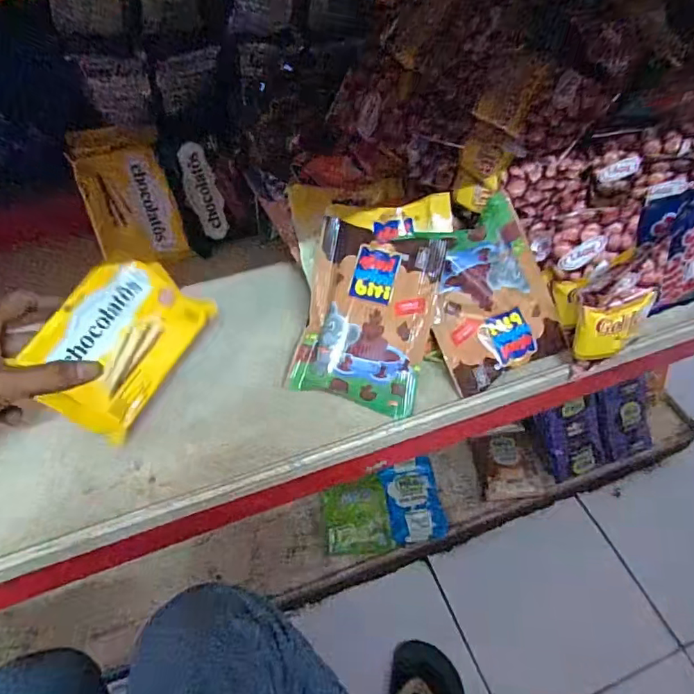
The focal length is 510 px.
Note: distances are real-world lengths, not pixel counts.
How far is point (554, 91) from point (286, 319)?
0.328 m

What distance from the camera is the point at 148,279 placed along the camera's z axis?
41.2 centimetres

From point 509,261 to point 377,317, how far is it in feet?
0.409

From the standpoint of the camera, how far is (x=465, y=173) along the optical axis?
479 millimetres

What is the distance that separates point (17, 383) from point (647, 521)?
1302 millimetres

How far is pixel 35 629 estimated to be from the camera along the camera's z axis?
2.400ft

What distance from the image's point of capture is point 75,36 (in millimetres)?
515

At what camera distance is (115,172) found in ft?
1.733

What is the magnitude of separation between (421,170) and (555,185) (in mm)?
123

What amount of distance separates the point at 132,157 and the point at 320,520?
578 millimetres

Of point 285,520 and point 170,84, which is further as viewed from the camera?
point 285,520

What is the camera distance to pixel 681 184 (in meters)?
0.459

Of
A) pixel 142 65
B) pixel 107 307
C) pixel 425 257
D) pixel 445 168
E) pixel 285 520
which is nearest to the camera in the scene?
pixel 107 307

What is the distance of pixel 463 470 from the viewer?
874 mm

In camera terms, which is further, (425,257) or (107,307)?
(425,257)

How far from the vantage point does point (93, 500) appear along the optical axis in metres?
0.406

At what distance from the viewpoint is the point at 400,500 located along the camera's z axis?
32.00 inches

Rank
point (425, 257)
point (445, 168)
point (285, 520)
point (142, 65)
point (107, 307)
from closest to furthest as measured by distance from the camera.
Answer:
point (107, 307)
point (425, 257)
point (445, 168)
point (142, 65)
point (285, 520)

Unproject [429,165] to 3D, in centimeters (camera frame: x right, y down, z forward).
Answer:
(7.9, -17.4, 49.1)

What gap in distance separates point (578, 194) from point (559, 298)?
95mm

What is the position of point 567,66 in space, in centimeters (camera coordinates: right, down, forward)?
(20.2, -25.8, 47.2)

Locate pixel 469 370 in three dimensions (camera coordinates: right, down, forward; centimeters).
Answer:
(11.0, 2.1, 46.0)

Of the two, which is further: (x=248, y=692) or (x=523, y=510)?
(x=523, y=510)
